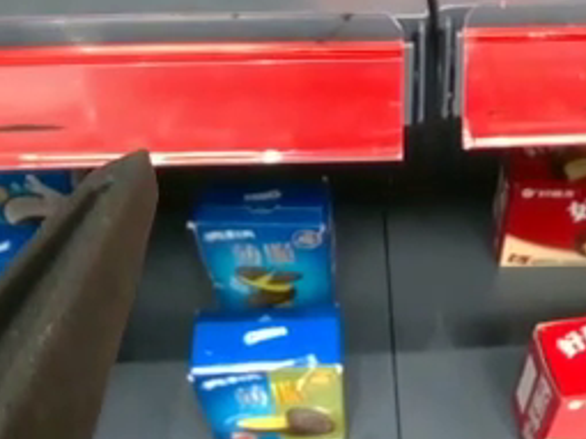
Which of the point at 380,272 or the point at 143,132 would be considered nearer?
the point at 143,132

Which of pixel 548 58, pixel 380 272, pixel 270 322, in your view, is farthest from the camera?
pixel 380 272

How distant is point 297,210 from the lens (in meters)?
0.55

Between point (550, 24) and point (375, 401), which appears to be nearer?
point (550, 24)

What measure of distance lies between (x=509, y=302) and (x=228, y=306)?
236mm

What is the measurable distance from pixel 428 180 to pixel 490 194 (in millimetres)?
61

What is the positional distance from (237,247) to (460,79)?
0.34 metres

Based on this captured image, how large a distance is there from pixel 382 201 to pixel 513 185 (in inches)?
6.07

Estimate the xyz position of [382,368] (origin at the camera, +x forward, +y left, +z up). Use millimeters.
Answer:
(607, -74, -121)

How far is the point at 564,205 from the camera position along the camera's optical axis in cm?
58.0

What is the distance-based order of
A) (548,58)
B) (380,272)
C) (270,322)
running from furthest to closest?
(380,272)
(270,322)
(548,58)

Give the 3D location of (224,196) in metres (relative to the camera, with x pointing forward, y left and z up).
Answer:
(0.572, 0.049, 0.017)

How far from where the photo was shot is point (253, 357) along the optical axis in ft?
1.60

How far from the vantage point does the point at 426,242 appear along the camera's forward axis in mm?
671

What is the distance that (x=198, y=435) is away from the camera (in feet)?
1.94

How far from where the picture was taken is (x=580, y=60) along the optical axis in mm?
239

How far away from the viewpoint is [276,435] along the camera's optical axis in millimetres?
557

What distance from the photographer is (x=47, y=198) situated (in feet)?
1.97

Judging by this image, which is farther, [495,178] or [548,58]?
[495,178]

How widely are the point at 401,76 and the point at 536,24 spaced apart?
49 mm

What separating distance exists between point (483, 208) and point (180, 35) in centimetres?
48.7

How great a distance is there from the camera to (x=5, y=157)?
27.1cm

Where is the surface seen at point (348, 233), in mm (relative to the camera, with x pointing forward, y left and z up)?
(687, -52, -13)
